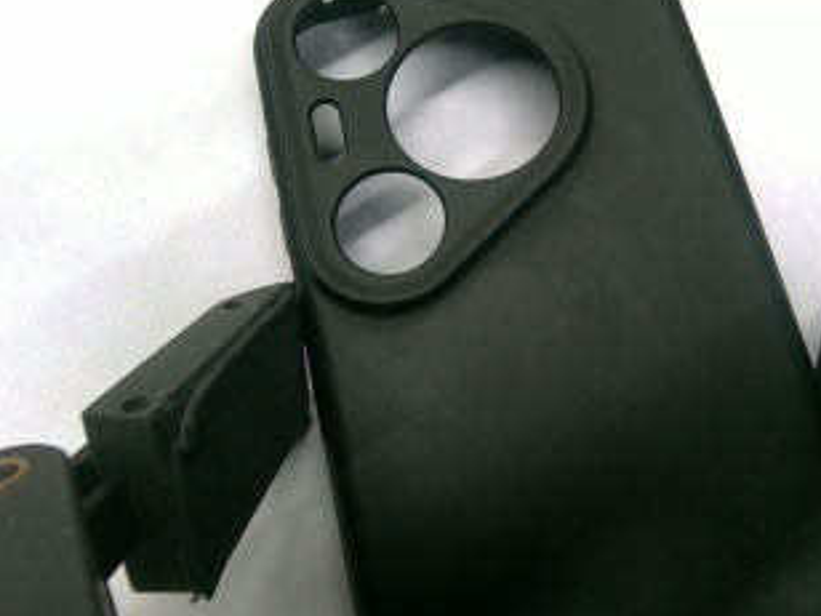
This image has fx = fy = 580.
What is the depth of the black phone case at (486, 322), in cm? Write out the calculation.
Physical size ≈ 7.4 cm
Endpoints: (311, 355), (774, 269)
Size in pixels = √((774 - 311)² + (355 - 269)²) = 471 px
Distance = focal length × physical size / size in pixels = 580 × 7.4 / 471 = 9.1 cm
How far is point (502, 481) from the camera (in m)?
0.086
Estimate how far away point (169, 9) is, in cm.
11.6
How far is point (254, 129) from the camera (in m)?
0.110
